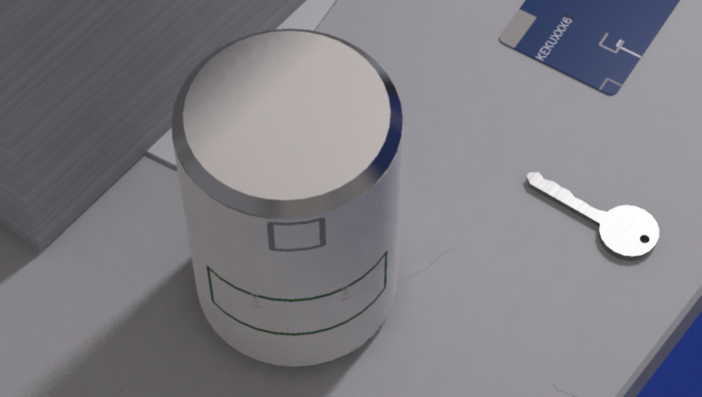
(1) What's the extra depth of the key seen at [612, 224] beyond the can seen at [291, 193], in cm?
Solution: 11.8 cm
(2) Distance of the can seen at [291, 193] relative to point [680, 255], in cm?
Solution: 18.4 cm
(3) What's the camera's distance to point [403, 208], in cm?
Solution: 64.6 cm
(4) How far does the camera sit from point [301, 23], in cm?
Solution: 69.2 cm
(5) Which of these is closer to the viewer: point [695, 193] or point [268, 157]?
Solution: point [268, 157]
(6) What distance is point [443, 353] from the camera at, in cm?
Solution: 61.3 cm
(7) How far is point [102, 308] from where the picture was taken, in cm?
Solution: 62.3 cm
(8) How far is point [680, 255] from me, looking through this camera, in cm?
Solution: 63.5 cm
